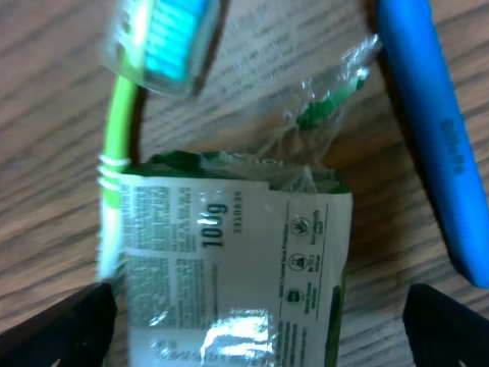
Relative to the end effector, the toothbrush handle located at (408, 32) falls on the right.
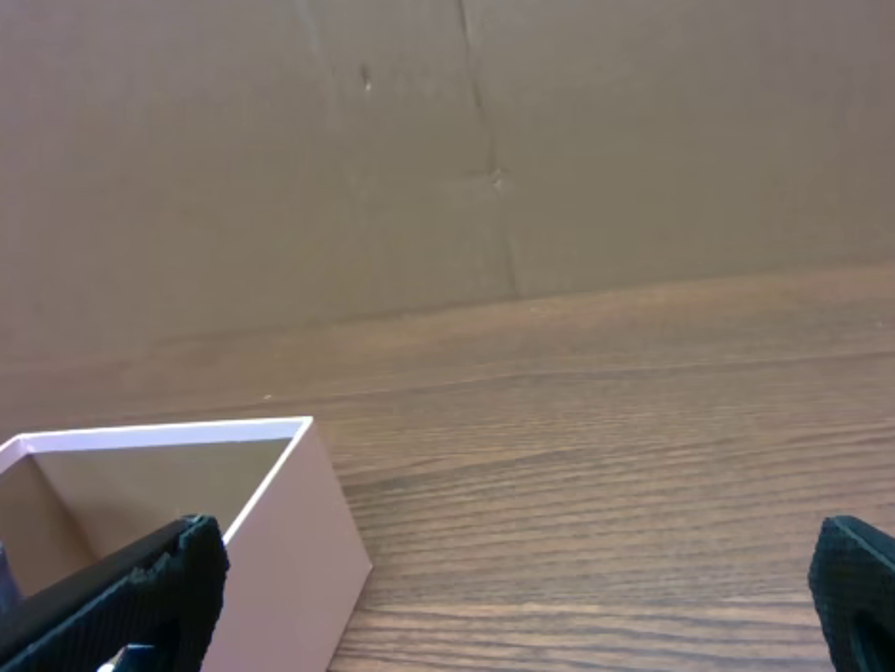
Relative to the end effector, the box located at (71, 491) falls on the left.
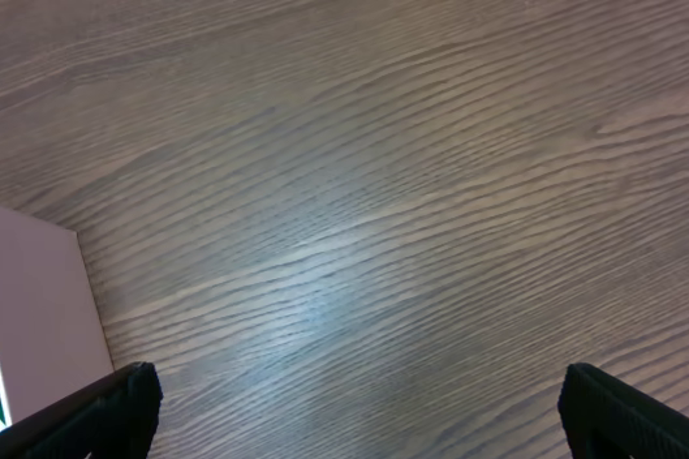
Relative to the end effector, the box located at (11, 254) falls on the left.
